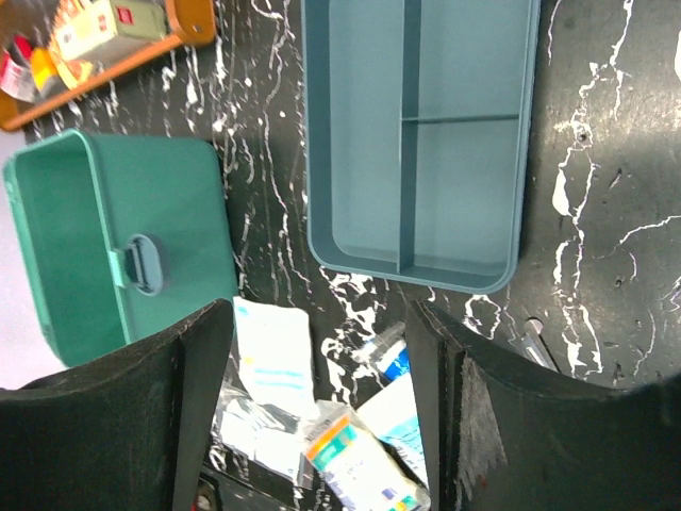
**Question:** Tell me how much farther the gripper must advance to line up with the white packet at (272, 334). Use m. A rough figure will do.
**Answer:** 0.11 meters

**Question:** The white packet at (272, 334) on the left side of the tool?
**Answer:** yes

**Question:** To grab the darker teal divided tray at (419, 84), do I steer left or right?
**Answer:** right

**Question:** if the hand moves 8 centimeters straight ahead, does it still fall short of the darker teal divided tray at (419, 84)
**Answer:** yes

